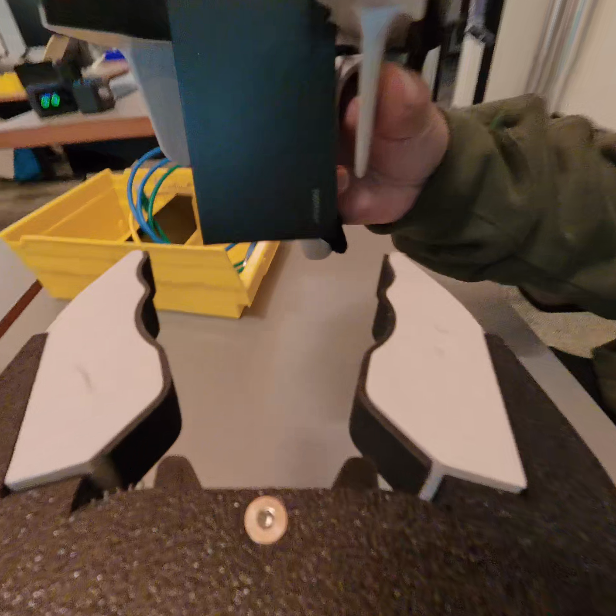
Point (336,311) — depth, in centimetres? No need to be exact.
Somewhere near 41 cm.
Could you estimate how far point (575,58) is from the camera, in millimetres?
Around 3027 mm.
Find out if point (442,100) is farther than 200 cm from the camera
Yes.
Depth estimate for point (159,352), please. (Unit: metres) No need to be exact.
The depth is 0.08 m.
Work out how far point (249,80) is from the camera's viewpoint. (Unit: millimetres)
Close to 101 mm.
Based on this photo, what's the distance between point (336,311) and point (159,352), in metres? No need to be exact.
They're about 0.33 m apart.
